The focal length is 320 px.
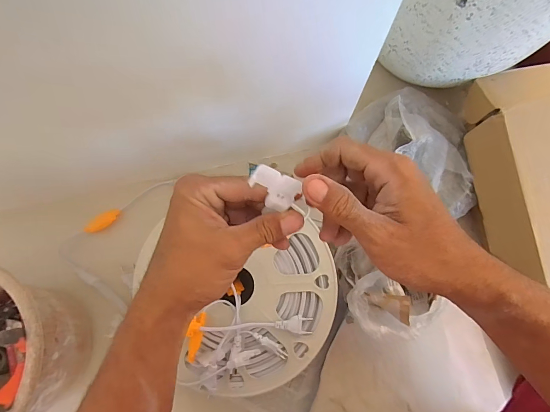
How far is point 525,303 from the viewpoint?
0.201 meters

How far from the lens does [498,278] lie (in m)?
0.208

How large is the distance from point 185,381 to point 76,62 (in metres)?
0.626

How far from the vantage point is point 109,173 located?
2.356 feet

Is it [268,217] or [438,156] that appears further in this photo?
[438,156]

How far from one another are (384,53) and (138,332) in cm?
55.1

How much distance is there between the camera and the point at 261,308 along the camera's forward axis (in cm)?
46.9

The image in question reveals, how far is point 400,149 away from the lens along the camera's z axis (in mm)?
505

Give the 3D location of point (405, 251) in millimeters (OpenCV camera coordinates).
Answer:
(88, 31, 215)

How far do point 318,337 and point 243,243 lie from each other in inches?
11.42

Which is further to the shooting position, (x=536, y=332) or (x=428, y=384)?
(x=428, y=384)

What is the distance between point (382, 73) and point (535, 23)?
232 millimetres

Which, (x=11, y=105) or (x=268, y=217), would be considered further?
(x=11, y=105)

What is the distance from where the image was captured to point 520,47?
445mm

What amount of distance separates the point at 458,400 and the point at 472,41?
1.819ft

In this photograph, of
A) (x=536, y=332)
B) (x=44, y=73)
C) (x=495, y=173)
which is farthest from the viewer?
(x=44, y=73)

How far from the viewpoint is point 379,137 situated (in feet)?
1.870

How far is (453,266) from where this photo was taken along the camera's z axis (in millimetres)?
210

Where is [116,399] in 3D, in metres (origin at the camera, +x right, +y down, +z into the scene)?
(-0.103, 0.126, 0.208)

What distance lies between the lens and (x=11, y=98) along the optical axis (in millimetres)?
583

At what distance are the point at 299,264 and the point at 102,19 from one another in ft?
2.001

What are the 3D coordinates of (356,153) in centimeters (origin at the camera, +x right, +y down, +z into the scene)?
(6.2, -4.0, 24.0)

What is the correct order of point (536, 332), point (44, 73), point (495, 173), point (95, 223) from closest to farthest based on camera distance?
point (536, 332) < point (495, 173) < point (95, 223) < point (44, 73)
